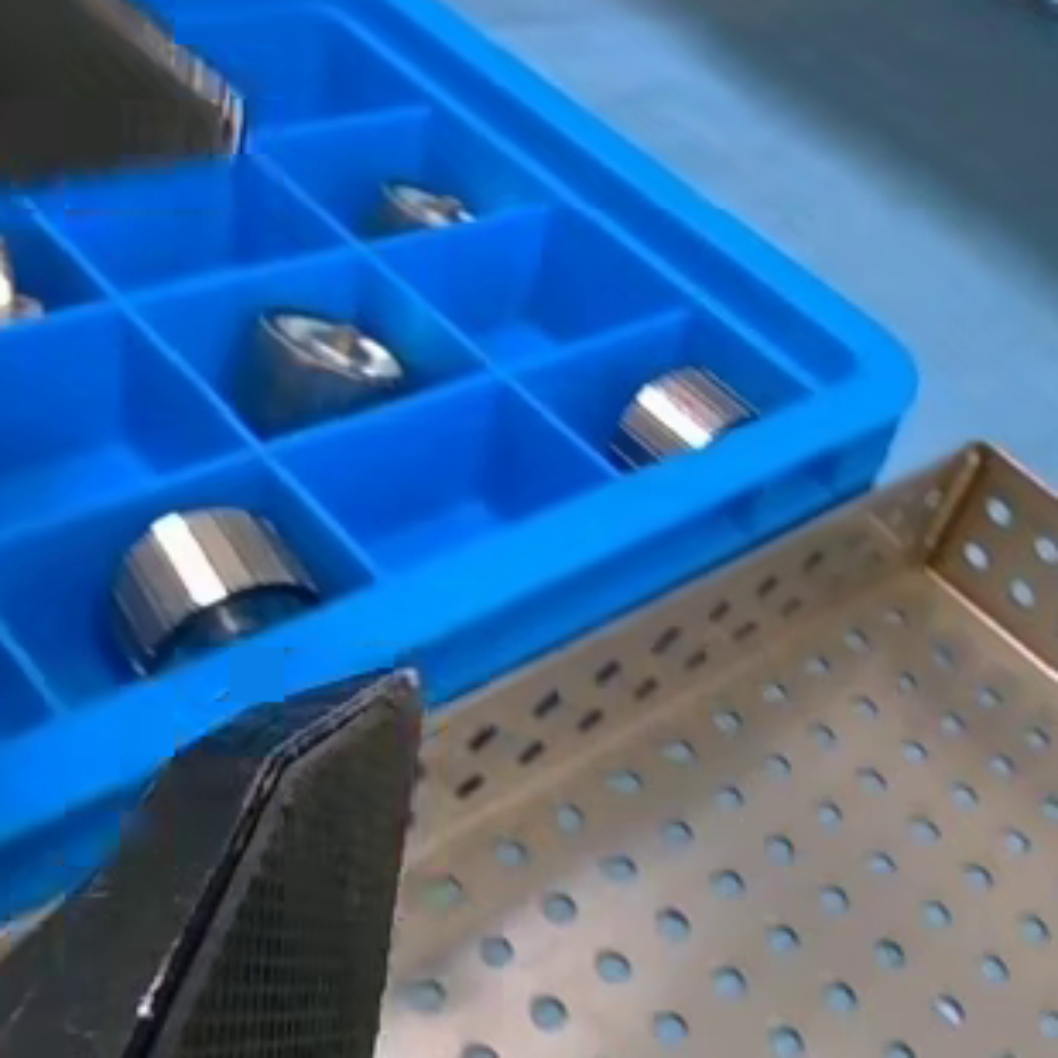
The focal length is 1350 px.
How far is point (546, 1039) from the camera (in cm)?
21.9
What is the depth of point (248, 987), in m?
0.069
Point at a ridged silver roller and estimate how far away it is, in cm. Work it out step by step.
Pixel: (210, 576)
Edge pixels: (117, 609), (287, 545)
Size in pixels = sqrt((287 - 117)^2 + (609 - 545)^2) = 182 px
True size: about 2.9 cm
Distance from the camera = focal length * true size / size in pixels = 1350 * 2.9 / 182 = 21.5 cm
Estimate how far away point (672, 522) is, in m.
0.231
